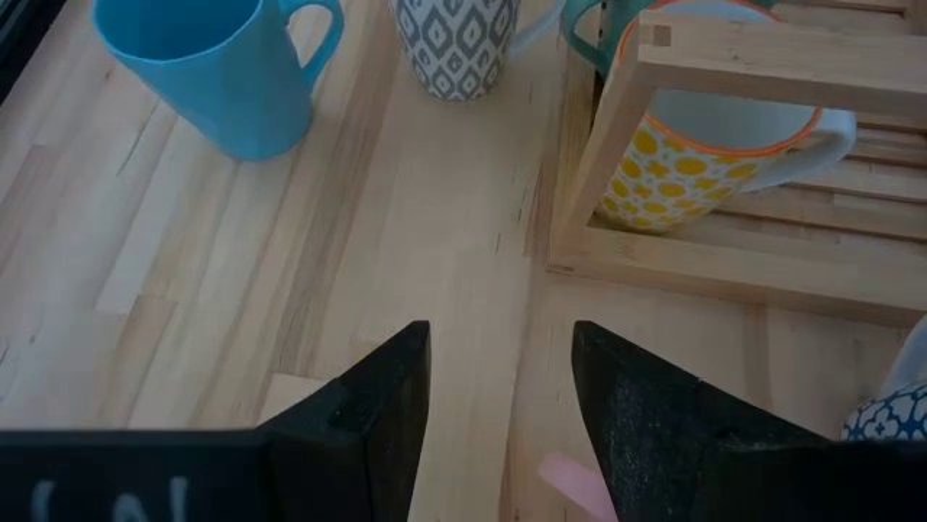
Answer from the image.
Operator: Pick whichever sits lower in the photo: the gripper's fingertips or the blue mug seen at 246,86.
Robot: The gripper's fingertips.
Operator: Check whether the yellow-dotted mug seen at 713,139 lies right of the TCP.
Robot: Yes.
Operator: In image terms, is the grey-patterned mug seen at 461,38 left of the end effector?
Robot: Yes.
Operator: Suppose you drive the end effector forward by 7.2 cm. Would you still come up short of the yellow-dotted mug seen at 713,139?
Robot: Yes.
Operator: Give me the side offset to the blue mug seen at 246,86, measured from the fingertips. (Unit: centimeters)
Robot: 13.0 cm to the left.
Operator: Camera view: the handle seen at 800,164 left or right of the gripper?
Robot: Right.
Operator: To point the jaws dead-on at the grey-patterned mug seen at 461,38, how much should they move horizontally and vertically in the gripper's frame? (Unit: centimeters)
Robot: 1.4 cm to the left / 8.7 cm up.
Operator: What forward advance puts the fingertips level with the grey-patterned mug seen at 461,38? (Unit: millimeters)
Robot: 204 mm.
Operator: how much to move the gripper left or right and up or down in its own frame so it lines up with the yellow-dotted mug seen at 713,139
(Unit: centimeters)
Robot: 9.3 cm to the right / 3.8 cm up.
